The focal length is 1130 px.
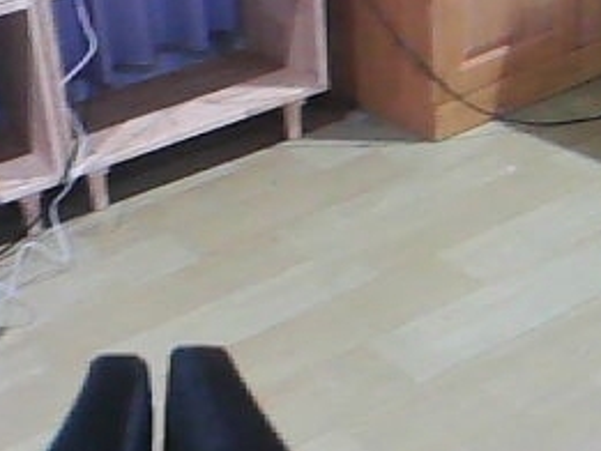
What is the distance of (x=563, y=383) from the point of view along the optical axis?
1.528m

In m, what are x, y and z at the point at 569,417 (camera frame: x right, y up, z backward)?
(0.322, -0.231, -1.468)

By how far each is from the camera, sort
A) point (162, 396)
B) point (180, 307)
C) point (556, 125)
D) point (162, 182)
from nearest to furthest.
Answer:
point (162, 396), point (180, 307), point (162, 182), point (556, 125)

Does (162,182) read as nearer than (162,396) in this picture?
No

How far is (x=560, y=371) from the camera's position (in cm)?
154.9

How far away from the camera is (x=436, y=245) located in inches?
72.74

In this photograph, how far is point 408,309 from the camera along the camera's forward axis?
5.545 ft

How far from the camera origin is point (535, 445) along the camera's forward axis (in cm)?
142.8

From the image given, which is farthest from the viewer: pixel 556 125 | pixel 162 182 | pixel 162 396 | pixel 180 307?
pixel 556 125

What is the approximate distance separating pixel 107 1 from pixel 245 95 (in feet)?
1.235

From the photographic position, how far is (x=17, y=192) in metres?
1.887

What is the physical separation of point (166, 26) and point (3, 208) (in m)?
0.688

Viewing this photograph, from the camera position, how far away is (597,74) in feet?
8.331

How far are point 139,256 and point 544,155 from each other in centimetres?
82.4

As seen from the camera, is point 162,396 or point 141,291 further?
point 141,291

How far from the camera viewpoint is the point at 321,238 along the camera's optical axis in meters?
1.894

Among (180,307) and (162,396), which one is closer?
(162,396)

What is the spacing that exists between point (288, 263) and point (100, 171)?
1.318 ft

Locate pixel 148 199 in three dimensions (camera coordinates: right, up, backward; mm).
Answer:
(-276, 47, -2068)

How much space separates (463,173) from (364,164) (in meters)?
0.192

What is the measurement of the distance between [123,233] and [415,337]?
583mm

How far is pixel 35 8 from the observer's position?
1882mm

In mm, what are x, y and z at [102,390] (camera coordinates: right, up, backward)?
(-19, -16, -107)
